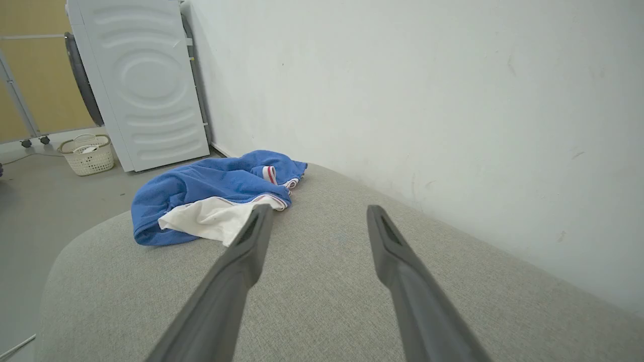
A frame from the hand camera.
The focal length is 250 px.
1. Depth estimate for pixel (415, 35), please.
443 millimeters
2. Guess how far pixel (398, 283) is from the lens.
73 millimeters
3. Which is closer: pixel (298, 20), pixel (144, 157)?
pixel (298, 20)
4. Please compare pixel (343, 159) and pixel (521, 339) and say which is nearer to the camera.
pixel (521, 339)
